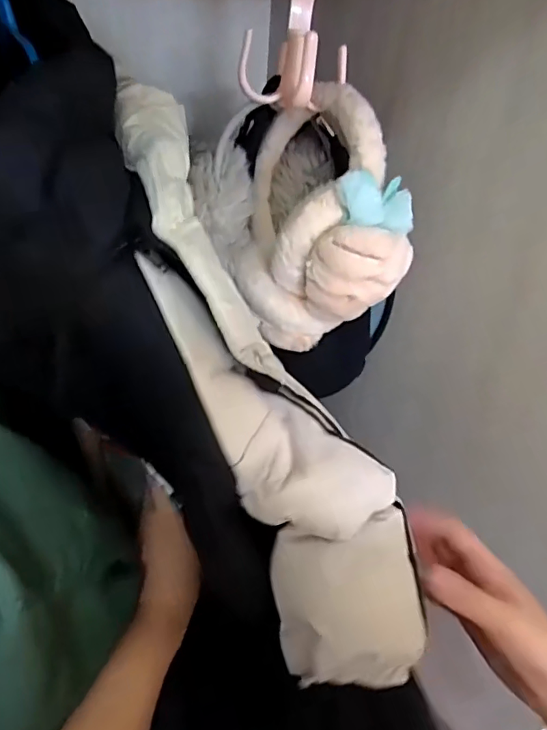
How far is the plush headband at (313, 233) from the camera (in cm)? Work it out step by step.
Edges: (317, 83), (317, 342)
Real size ≈ 21.1 cm
Apparent size = 342 - 83 = 259 px
Focal length ≈ 520 px
Depth = focal length · real size / apparent size = 520 · 21.1 / 259 = 42.4 cm
